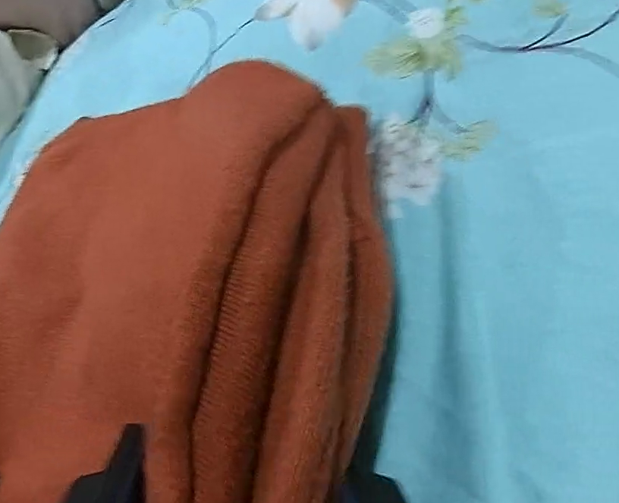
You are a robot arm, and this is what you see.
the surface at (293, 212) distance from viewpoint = 4.7 inches
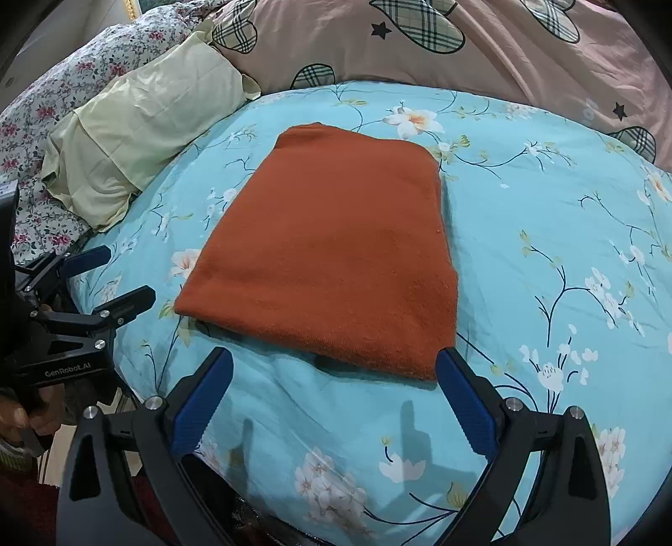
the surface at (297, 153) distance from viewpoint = 12.5 inches
